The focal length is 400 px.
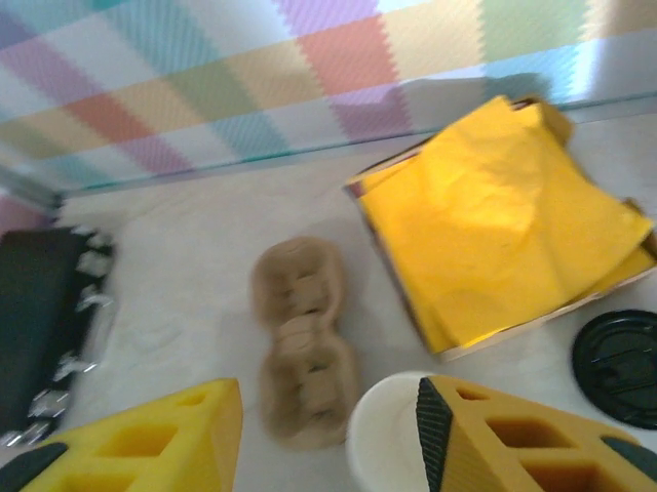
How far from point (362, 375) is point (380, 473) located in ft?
0.534

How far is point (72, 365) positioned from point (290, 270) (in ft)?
1.136

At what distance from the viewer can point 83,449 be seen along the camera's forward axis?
2.42 inches

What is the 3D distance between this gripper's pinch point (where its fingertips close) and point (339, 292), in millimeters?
317

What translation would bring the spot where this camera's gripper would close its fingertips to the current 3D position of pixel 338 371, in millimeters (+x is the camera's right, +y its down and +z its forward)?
(12, 84, 294)

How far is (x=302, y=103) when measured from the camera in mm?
494

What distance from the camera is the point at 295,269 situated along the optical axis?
468mm

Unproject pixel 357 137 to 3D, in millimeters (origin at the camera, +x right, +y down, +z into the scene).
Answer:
(46, -149, 546)

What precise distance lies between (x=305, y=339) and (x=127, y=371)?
0.292 metres

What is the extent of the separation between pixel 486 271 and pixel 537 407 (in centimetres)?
32.6

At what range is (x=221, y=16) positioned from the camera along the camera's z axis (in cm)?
39.0

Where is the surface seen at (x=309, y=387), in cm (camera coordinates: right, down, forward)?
(-1.5, 14.9, 42.8)

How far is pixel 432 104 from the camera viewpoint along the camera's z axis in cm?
47.5

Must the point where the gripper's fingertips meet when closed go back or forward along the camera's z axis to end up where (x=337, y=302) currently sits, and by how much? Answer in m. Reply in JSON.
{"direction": "forward", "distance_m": 0.313}

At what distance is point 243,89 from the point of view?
1.571 ft

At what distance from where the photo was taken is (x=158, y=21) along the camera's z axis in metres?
0.399

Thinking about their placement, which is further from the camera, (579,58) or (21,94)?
(21,94)

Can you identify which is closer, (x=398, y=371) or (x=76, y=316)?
(x=398, y=371)

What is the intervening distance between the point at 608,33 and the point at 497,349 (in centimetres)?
31.4

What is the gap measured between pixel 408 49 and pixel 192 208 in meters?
0.373

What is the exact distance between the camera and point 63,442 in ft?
0.209

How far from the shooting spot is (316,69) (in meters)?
0.441

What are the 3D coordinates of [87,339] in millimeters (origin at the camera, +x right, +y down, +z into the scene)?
(-344, 135, 583)

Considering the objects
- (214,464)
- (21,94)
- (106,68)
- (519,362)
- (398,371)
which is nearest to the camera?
(214,464)

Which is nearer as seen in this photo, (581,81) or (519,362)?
(519,362)

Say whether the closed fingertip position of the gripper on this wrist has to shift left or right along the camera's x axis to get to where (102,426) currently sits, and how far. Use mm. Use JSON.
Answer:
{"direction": "left", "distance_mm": 39}

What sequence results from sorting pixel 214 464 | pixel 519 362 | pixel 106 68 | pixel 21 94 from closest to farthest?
1. pixel 214 464
2. pixel 519 362
3. pixel 106 68
4. pixel 21 94
